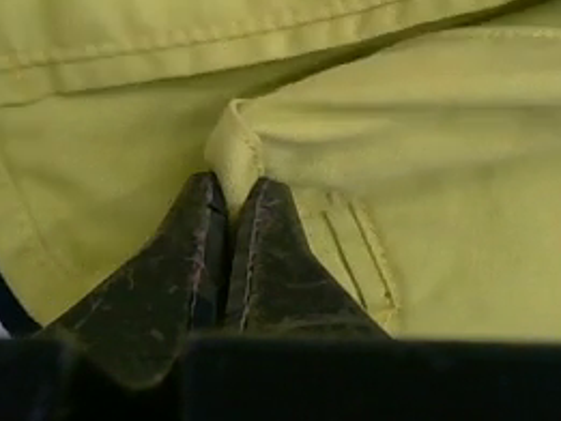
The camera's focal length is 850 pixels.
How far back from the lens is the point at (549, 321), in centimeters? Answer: Close to 19.0 centimeters.
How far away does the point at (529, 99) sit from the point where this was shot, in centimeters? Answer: 15.9 centimeters, roughly.
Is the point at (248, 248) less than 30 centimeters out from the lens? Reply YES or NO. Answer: YES
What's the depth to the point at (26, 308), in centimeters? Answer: Depth: 16.0 centimeters.
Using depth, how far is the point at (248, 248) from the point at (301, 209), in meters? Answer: approx 0.051 meters
